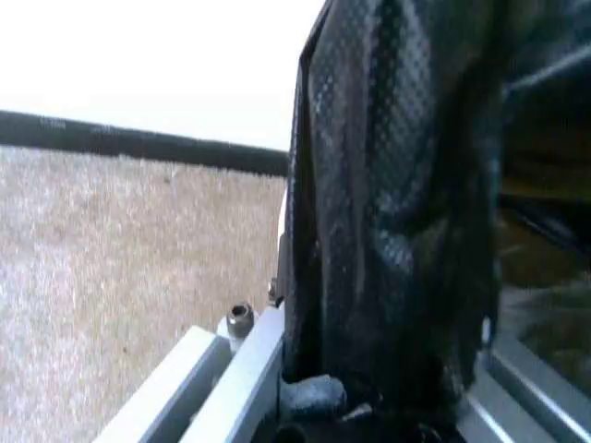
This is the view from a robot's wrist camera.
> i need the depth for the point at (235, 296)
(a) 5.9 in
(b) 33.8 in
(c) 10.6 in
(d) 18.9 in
(d) 18.9 in
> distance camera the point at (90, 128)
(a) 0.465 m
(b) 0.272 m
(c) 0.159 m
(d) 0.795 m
(a) 0.465 m
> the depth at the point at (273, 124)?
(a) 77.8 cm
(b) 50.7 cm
(b) 50.7 cm
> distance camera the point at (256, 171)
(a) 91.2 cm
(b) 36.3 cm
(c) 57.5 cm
(c) 57.5 cm
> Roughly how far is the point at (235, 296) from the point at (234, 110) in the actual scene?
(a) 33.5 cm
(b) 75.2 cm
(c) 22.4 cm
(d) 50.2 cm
(c) 22.4 cm
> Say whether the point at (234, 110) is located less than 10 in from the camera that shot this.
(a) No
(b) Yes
(a) No
